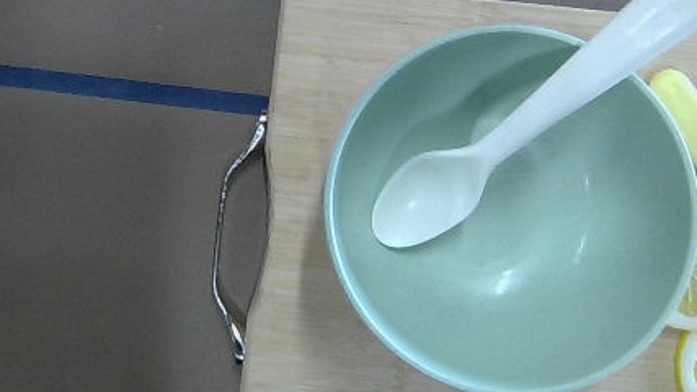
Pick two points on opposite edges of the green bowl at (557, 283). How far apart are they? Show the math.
Actual size ≈ 13.6 cm
Opposite edges: (353, 111), (670, 314)
Size in pixels = √((670 − 353)² + (314 − 111)²) = 376 px
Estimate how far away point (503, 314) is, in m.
0.31
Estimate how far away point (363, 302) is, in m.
0.28
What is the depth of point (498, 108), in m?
0.32
